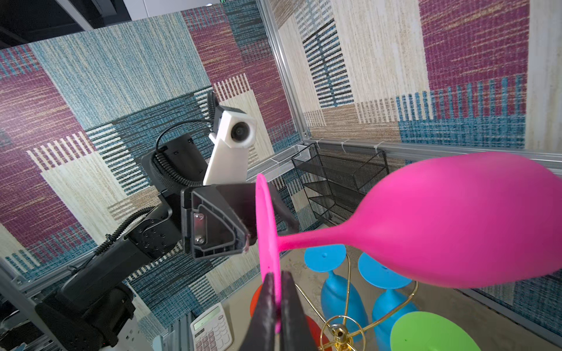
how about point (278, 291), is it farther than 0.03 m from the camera yes
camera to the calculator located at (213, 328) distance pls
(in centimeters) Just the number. 67
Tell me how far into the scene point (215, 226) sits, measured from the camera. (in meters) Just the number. 0.18
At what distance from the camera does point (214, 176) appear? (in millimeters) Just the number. 222
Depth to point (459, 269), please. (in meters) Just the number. 0.10
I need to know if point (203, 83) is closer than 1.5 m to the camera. yes
